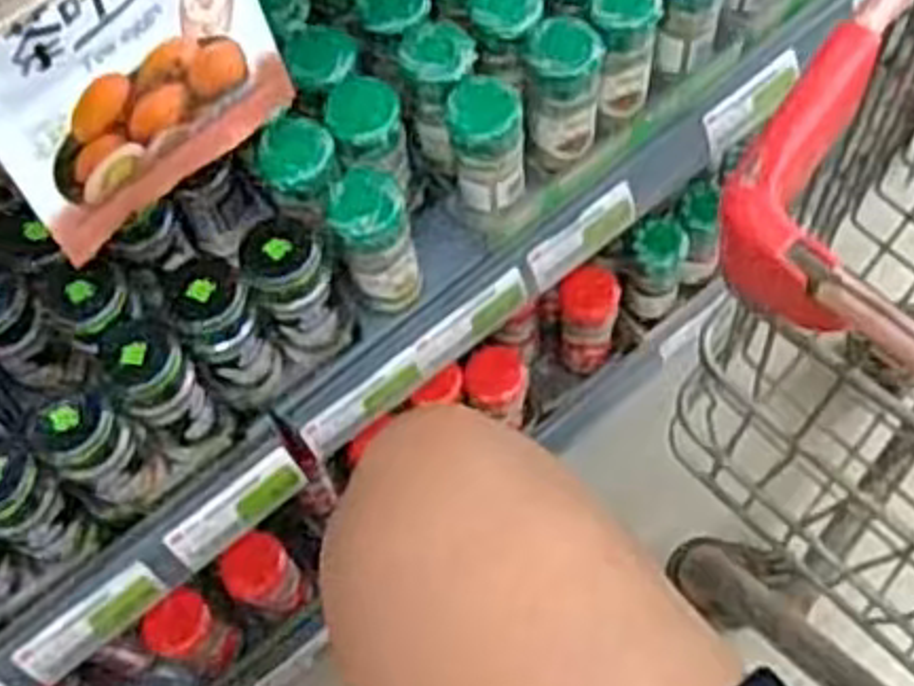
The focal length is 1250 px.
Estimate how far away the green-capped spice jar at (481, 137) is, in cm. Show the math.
Edges: (478, 75), (496, 215)
Real size ≈ 7.7 cm
Apparent size = √((496 - 478)² + (215 - 75)²) = 141 px
Depth = focal length × real size / apparent size = 1250 × 7.7 / 141 = 68.3 cm
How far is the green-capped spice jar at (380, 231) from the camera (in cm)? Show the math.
Edges: (356, 165), (388, 314)
Real size ≈ 8.2 cm
Apparent size = √((388 - 356)² + (314 - 165)²) = 152 px
Depth = focal length × real size / apparent size = 1250 × 8.2 / 152 = 67.4 cm
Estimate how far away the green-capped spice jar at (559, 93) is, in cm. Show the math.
Edges: (563, 15), (563, 168)
Real size ≈ 8.5 cm
Apparent size = 168 - 15 = 153 px
Depth = focal length × real size / apparent size = 1250 × 8.5 / 153 = 69.4 cm
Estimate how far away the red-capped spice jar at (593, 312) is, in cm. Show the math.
Edges: (588, 264), (587, 375)
Real size ≈ 8.0 cm
Apparent size = √((588 - 587)² + (375 - 264)²) = 111 px
Depth = focal length × real size / apparent size = 1250 × 8.0 / 111 = 90.1 cm
